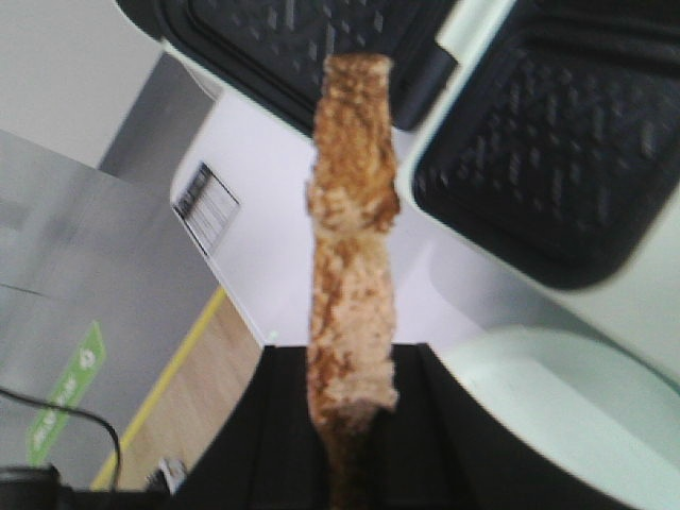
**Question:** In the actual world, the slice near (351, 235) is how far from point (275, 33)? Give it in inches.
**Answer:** 9.0 inches

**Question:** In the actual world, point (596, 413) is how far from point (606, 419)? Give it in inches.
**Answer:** 0.2 inches

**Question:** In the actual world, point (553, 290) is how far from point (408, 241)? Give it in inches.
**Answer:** 6.0 inches

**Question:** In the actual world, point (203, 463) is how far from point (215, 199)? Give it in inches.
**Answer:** 21.1 inches

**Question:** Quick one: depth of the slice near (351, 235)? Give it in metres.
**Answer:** 0.091 metres

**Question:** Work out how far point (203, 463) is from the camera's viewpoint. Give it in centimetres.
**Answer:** 8.3 centimetres

